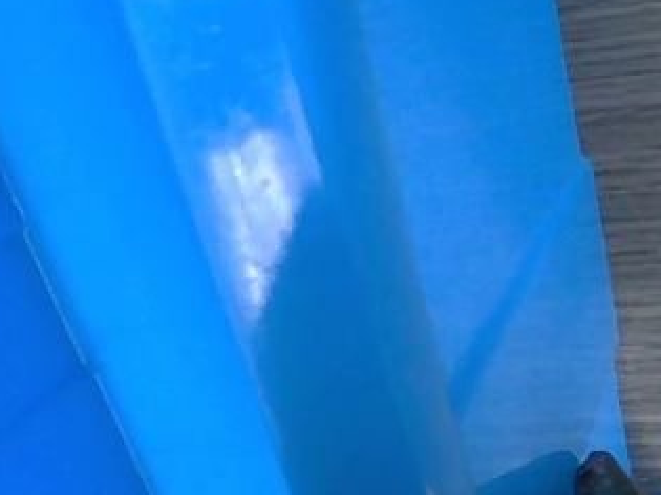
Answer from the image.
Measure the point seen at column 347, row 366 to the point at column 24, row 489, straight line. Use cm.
18.5
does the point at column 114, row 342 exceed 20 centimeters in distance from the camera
yes
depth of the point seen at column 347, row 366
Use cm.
7.3
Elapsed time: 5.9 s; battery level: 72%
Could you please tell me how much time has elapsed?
The elapsed time is 5.9 s.
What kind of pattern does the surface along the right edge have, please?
A streaky, wood-like grain.
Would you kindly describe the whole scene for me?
A smooth blue object with long, slanting edges fills most of the close-up view, with a bright white reflection and darker shadows on it. A grey-brown surface with a wood-like grain shows along the right side, and a small dark object pokes in at the bottom right corner.
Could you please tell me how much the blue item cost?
The photo can't show that.
